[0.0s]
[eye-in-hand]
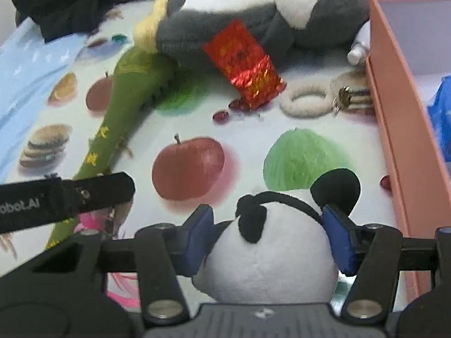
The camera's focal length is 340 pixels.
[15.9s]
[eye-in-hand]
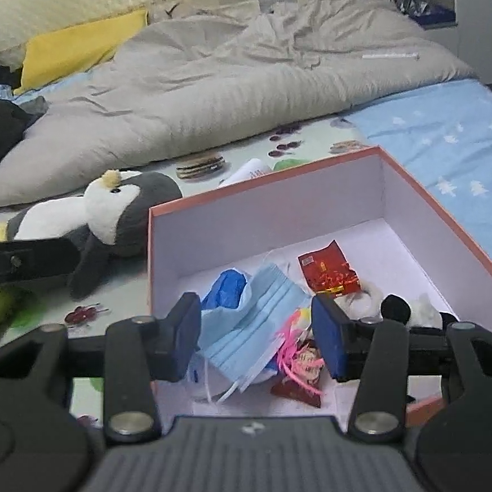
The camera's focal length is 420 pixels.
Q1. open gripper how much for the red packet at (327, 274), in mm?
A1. About 55 mm.

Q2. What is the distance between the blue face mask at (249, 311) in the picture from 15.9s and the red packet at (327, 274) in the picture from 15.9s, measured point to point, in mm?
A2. Approximately 115 mm.

